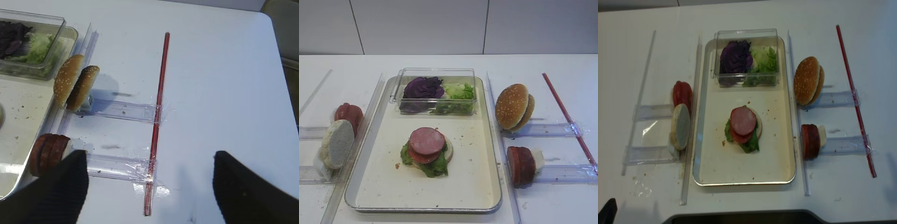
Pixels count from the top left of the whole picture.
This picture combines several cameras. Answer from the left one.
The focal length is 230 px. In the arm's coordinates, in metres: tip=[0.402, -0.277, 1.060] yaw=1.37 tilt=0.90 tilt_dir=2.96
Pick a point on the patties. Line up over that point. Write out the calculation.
Patties: at (47, 153)
Going straight down, the gripper lands at: (153, 212)
Gap right in the picture ≈ -0.149 m
Gap up in the picture ≈ 0.071 m
Picture right, in the arm's axes = (cos(yaw), sin(yaw)) = (cos(1.37), sin(1.37)) = (0.199, 0.980)
Picture up, in the arm's axes = (-sin(yaw), cos(yaw)) = (-0.980, 0.199)
Move = gap right × picture right + gap up × picture up = -0.149 × (0.199, 0.980) + 0.071 × (-0.980, 0.199) = (-0.099, -0.132) m
Target = tip + move = (0.402, -0.277) + (-0.099, -0.132) = (0.303, -0.409) m
Distance to move = √((-0.099)² + (-0.132)²) = 0.165 m
Lined up before moving (within 0.02 m)? 0.165 ≥ 0.02, so no
